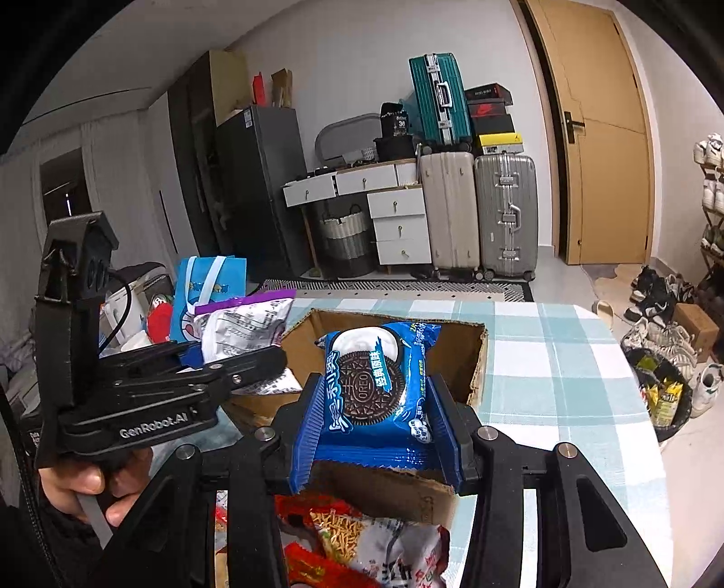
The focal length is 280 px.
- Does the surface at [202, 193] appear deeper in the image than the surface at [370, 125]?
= Yes
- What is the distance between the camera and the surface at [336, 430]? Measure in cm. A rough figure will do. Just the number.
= 10
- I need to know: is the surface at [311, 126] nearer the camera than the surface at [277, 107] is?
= No
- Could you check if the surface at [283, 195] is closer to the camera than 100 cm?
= No
